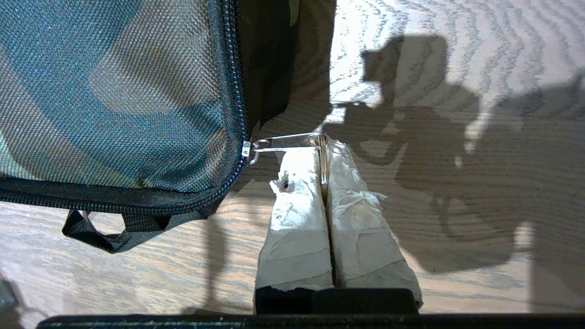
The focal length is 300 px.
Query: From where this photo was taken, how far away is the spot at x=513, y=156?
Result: That's 249 mm.
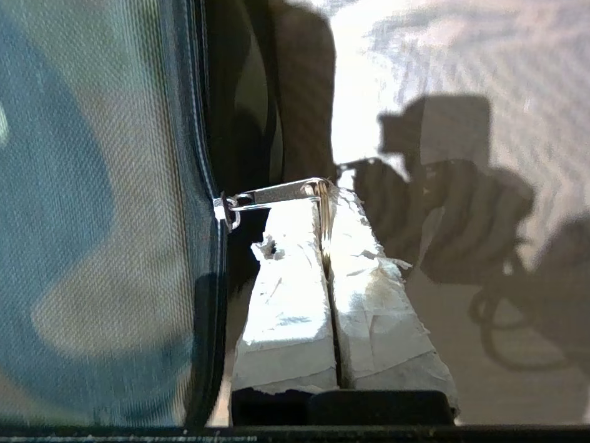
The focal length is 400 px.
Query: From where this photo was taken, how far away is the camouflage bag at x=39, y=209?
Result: That's 114 mm.
